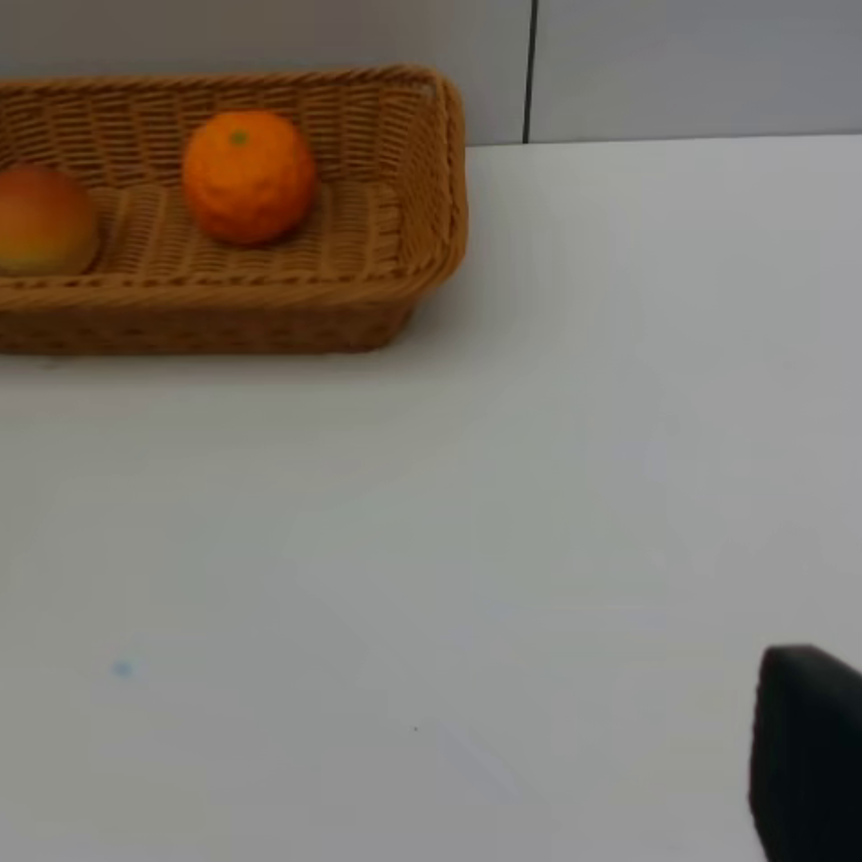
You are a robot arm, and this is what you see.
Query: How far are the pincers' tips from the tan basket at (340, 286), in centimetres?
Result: 38.1 cm from the fingertips.
